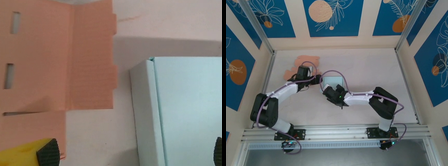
distance from fingertips to the flat orange cardboard blank at pixel column 30, row 63, in centimetres? 12 cm
